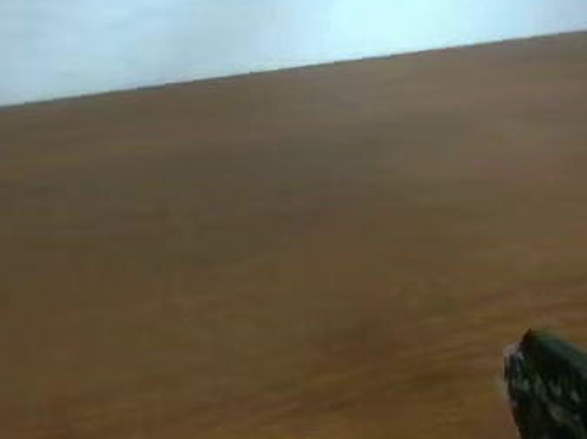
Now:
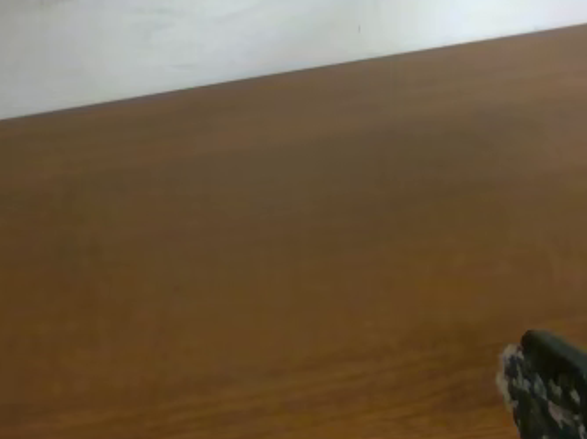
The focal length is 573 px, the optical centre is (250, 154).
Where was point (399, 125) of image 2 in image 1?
[272, 138]
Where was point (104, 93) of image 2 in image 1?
out of view
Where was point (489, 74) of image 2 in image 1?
[357, 91]
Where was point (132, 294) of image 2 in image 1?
out of view
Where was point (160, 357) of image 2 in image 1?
[18, 371]
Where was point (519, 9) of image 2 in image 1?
[385, 32]
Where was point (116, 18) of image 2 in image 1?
out of view
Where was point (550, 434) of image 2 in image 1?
on the gripper
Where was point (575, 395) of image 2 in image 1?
on the gripper
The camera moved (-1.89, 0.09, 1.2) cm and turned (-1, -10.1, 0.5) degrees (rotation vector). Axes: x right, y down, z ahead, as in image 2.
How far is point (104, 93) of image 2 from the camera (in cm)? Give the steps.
Same point in image 1: out of view, so can't triangulate
Depth ≈ 63.8 cm
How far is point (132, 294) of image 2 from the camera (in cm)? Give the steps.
Same point in image 1: out of view, so can't triangulate
Depth ≈ 36.4 cm
